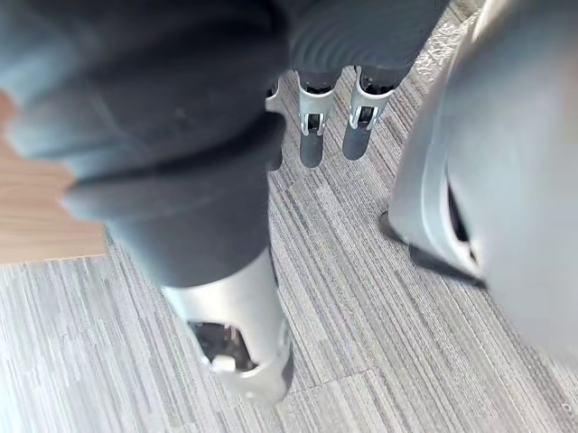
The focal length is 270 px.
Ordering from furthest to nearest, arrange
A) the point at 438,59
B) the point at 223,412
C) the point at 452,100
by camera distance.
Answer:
the point at 223,412 > the point at 438,59 > the point at 452,100

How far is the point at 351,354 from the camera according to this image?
25.22 inches

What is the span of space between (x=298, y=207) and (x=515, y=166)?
0.615 meters

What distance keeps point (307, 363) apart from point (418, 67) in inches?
28.37

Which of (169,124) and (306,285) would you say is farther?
(306,285)

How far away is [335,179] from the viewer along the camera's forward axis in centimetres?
64.9

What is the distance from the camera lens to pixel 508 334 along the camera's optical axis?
494 millimetres

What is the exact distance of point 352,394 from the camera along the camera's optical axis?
64.1 centimetres

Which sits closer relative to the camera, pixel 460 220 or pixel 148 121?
pixel 148 121

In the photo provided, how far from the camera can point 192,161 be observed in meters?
0.043

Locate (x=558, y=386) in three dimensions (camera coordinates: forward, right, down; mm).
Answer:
(457, 479, 275)

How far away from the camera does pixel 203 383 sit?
884 mm

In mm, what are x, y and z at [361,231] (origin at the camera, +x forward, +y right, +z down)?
(622, 184, 10)

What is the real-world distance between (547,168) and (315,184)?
23.65 inches

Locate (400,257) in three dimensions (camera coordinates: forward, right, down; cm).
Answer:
(58.3, 25.5, 6.5)

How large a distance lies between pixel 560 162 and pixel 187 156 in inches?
3.94

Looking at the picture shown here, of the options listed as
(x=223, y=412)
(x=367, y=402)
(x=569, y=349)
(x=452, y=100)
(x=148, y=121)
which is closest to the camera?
(x=148, y=121)

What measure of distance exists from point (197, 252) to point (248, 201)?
13mm

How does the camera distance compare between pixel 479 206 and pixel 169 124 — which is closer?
pixel 169 124

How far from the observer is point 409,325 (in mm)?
577

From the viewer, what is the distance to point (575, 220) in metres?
0.077

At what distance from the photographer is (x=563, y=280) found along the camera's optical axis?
8.6 centimetres
